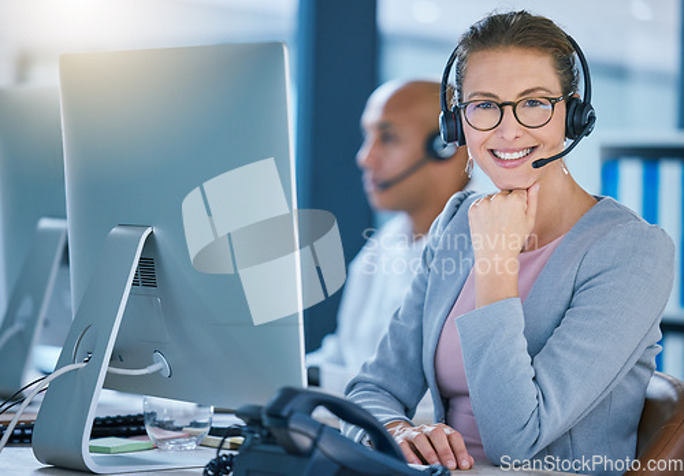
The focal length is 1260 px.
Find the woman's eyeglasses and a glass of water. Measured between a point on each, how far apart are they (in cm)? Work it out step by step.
Woman's eyeglasses: at (520, 110), depth ≈ 157.1 cm
Glass of water: at (175, 423), depth ≈ 149.2 cm
Offset across the image ≈ 56.4 cm
Depth offset = 157.1 - 149.2 = 7.9 cm
Distance = √(offset across the image² + depth offset²) = √(56.4² + 7.9²) = 57.0 cm
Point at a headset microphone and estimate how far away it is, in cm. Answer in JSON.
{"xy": [564, 151], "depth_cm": 158.3}
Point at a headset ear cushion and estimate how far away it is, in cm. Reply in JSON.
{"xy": [577, 118], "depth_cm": 157.9}
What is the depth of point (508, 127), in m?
1.57
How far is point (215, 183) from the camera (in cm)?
138.5
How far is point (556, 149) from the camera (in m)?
1.60
